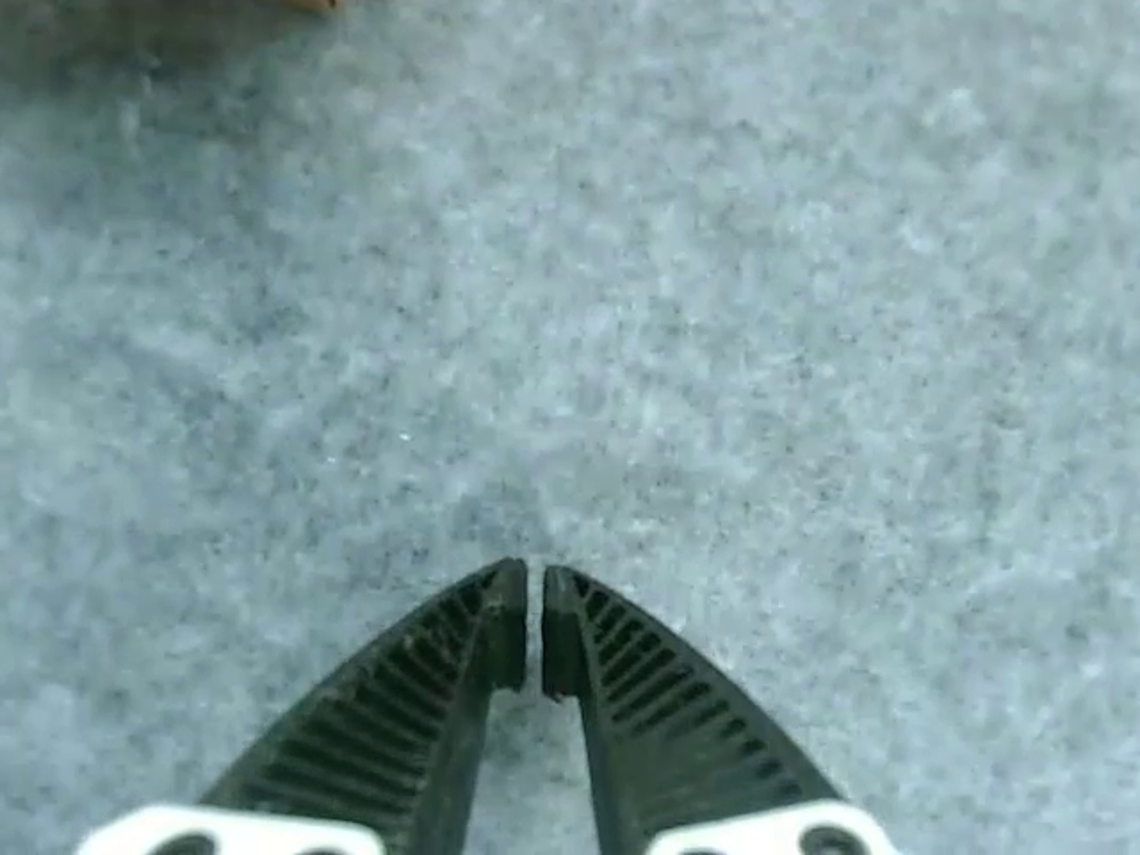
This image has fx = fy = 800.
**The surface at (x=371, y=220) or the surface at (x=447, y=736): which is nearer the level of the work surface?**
the surface at (x=371, y=220)

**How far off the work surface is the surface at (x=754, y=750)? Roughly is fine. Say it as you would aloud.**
five centimetres

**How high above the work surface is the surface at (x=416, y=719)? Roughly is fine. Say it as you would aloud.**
four centimetres

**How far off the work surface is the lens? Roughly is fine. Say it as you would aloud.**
fourteen centimetres

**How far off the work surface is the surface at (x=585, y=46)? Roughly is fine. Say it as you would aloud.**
zero centimetres

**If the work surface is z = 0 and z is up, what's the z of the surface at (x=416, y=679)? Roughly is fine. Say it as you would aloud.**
four centimetres

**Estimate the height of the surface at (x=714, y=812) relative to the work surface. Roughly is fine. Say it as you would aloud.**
six centimetres

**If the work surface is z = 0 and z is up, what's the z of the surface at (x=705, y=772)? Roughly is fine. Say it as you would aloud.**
five centimetres

